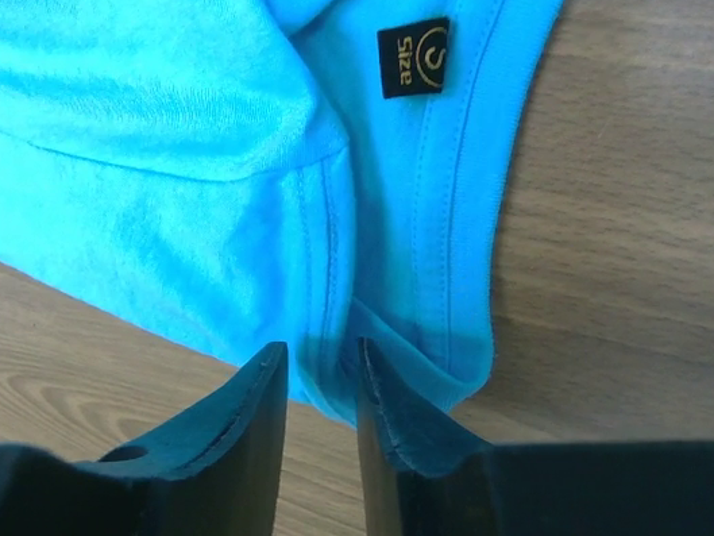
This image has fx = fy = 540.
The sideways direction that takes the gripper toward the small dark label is right.
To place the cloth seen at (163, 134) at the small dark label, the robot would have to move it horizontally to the right in the image.
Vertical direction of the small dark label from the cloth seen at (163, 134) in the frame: up
